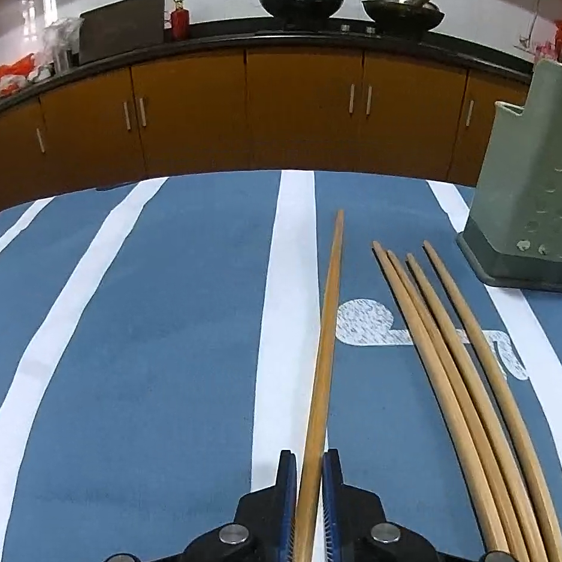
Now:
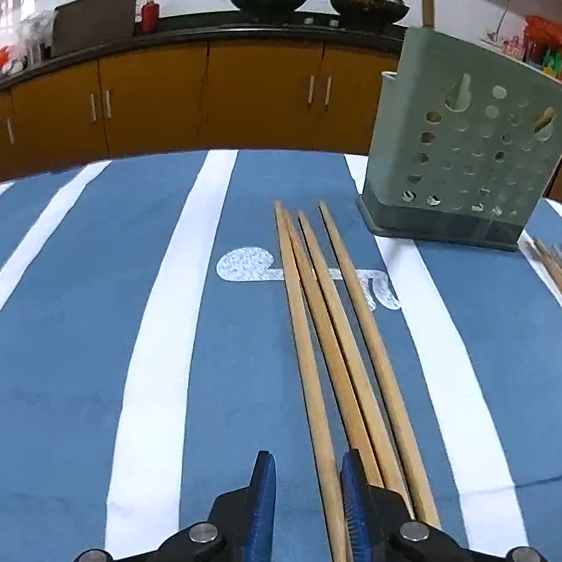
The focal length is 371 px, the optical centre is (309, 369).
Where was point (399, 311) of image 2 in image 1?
[528, 382]
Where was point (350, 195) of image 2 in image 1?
[448, 233]
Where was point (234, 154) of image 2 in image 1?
[311, 178]
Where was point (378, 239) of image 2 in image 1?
[489, 290]
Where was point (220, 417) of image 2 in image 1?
hidden
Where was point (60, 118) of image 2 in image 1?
[93, 127]
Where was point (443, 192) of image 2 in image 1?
[555, 241]
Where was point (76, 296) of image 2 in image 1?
[158, 356]
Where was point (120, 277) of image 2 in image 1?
[213, 333]
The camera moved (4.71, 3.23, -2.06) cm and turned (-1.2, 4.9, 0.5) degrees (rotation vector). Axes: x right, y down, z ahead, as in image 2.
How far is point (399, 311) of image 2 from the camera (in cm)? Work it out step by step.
In image 1: (528, 382)
Lens distortion: too large to triangulate
Depth ~ 19.0 cm
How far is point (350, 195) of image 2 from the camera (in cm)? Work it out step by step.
In image 1: (448, 233)
Lens distortion: too large to triangulate
Depth ~ 26.8 cm
